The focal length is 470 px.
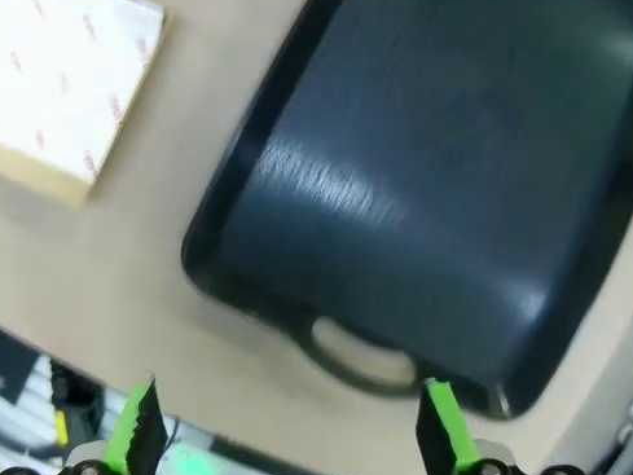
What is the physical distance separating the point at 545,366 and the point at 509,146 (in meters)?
0.168

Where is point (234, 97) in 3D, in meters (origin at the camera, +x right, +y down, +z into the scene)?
(-0.053, -0.093, 0.298)

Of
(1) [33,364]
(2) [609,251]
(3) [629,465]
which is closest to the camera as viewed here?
(2) [609,251]

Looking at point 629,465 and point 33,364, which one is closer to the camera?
point 33,364

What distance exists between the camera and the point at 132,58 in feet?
0.935

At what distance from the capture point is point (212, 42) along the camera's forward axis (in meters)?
0.290

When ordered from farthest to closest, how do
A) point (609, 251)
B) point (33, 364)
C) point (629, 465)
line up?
point (629, 465) > point (33, 364) > point (609, 251)

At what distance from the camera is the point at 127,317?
311mm

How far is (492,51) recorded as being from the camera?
0.304 m

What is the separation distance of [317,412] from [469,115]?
0.242 metres

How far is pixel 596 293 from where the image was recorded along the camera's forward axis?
1.031 feet

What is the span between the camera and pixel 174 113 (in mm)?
295

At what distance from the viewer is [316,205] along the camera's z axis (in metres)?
0.308

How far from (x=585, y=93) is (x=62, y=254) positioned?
16.26 inches

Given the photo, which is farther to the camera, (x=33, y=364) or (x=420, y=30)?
(x=33, y=364)

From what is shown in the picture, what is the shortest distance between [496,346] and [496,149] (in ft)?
0.484

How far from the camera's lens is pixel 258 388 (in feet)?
1.079

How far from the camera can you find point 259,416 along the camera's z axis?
332mm

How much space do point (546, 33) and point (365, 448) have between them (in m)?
0.354

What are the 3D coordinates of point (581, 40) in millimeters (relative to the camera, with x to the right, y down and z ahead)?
(214, -159, 311)

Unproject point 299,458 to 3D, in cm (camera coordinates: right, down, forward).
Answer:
(-1.1, 17.4, 34.1)

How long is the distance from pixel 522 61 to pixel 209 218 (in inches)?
9.85
